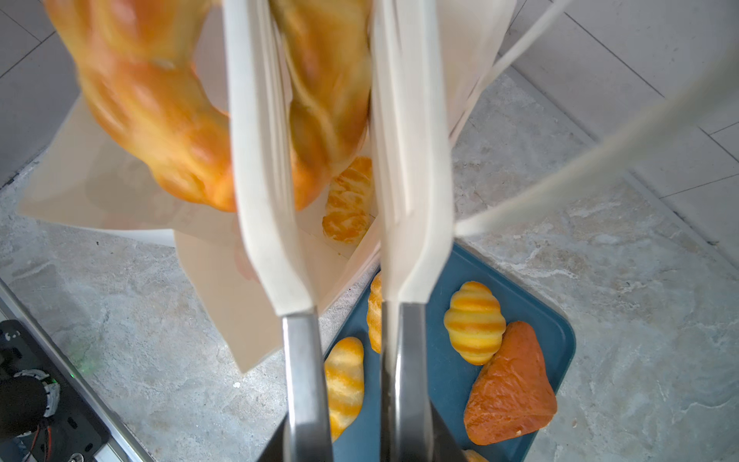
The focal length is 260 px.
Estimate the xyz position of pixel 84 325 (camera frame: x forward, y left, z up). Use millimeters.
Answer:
(347, 364, -94)

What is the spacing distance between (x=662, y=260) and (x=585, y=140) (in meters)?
0.19

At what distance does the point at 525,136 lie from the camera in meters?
0.39

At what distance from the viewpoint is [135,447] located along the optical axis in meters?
0.33

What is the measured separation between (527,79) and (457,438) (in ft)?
1.65

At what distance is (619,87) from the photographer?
1.132 ft

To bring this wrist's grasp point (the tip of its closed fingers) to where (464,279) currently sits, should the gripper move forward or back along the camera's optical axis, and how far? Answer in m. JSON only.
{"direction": "forward", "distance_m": 0.260}

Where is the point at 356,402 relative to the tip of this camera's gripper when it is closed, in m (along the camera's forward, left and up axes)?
(0.212, -0.002, -0.118)

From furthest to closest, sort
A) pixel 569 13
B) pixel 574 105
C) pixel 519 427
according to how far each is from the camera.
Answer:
pixel 574 105
pixel 569 13
pixel 519 427

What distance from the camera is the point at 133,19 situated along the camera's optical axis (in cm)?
6.7

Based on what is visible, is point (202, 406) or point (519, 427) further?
point (202, 406)

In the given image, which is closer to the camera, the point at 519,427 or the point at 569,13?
the point at 519,427

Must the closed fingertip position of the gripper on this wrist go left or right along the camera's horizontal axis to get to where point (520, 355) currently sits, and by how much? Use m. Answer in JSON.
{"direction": "right", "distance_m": 0.196}

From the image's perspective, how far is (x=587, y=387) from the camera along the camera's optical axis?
34.6 cm

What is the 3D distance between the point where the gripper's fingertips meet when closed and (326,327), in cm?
26.2

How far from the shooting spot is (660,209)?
377mm

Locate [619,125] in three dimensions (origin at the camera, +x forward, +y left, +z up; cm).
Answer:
(37.2, -37.7, 16.7)

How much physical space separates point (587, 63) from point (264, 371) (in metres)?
0.58

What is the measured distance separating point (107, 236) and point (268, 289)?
447 millimetres

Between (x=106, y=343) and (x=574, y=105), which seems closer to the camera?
(x=106, y=343)

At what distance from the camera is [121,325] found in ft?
1.14

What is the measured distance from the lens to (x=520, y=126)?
1.271 ft

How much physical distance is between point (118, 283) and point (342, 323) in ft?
1.02

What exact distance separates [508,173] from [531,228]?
0.08 metres

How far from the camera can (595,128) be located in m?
0.39

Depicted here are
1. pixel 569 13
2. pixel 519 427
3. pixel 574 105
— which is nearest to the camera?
pixel 519 427

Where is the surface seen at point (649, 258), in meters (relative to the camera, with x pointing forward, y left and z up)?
(0.368, -0.416, -0.011)
